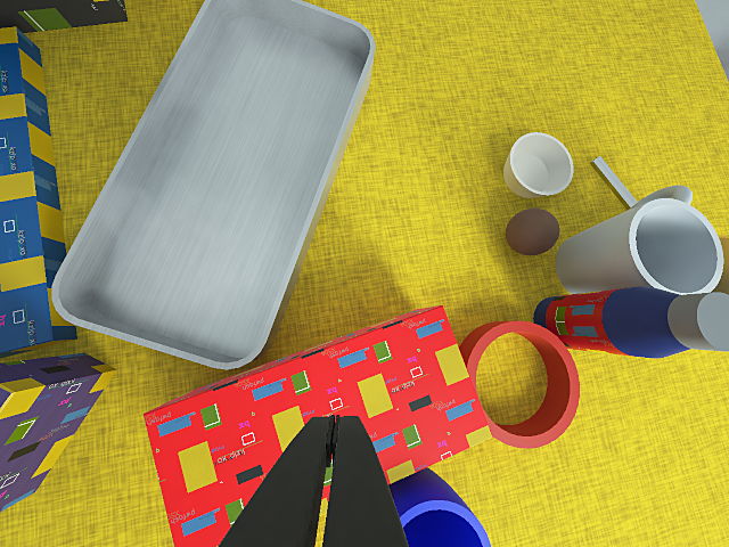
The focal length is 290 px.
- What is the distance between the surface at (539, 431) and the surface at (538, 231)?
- 152 millimetres
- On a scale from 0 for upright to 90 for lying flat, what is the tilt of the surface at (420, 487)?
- 2°
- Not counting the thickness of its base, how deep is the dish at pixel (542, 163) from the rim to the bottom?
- 19 millimetres
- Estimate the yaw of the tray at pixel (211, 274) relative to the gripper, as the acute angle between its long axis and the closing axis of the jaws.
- 71°
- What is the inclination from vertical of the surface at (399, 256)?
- 90°
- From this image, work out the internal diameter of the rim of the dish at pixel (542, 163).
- 55 millimetres
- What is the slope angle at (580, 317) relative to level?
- 90°
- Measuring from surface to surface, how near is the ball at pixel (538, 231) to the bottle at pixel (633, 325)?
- 39 millimetres
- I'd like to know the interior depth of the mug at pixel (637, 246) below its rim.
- 69 millimetres
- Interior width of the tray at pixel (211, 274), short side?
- 135 millimetres
